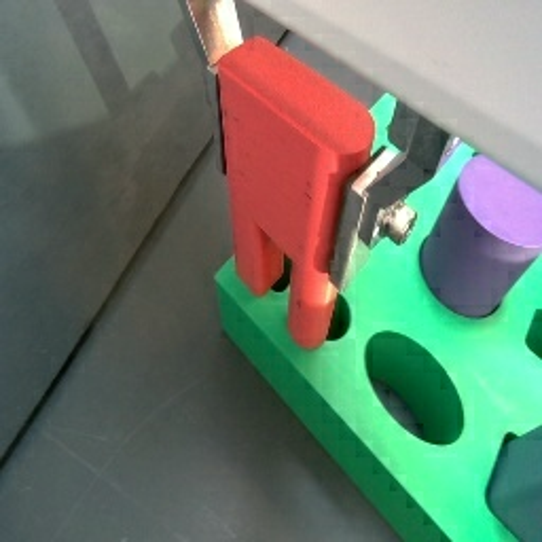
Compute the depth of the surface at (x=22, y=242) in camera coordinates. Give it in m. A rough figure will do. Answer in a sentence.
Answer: Looking through the camera, the surface at (x=22, y=242) is about 0.21 m away.
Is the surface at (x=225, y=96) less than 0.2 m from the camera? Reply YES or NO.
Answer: YES
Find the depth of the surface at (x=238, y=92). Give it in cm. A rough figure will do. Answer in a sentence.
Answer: The range from the camera to the surface at (x=238, y=92) is 12 cm.
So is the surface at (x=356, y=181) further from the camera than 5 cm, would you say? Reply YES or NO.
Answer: YES
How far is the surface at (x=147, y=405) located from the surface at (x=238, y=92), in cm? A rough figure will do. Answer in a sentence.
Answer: The distance from the surface at (x=147, y=405) to the surface at (x=238, y=92) is 16 cm.
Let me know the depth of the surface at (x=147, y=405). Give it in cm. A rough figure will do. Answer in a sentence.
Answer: In this image, the depth of the surface at (x=147, y=405) is roughly 22 cm.
